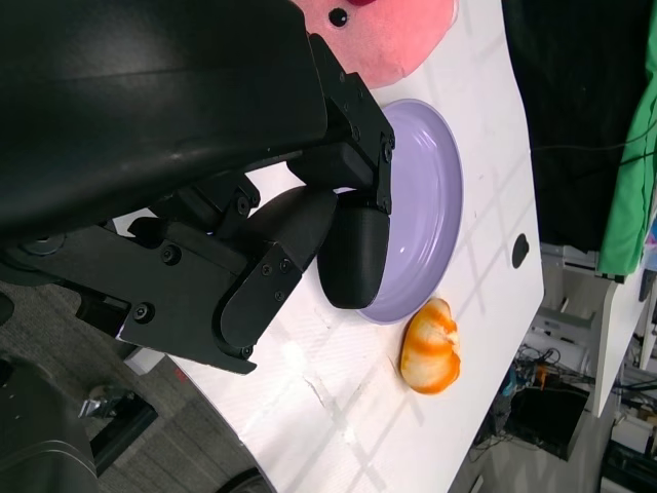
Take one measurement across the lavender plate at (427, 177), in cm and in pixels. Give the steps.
Real span ≈ 21.2 cm
Edge pixels: (403, 318), (429, 106)
Span in pixels = sqrt((429 - 403)^2 + (318 - 106)^2) = 214 px
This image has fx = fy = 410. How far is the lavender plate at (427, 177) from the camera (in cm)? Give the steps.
Distance = focal length * real span / span in pixels = 410 * 21.2 / 214 = 40.6 cm
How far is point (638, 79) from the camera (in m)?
0.75
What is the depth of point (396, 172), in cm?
38.9
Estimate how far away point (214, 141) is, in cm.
6.8
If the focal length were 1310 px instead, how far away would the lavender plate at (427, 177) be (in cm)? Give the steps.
Distance = focal length * real span / span in pixels = 1310 * 21.2 / 214 = 129.8 cm
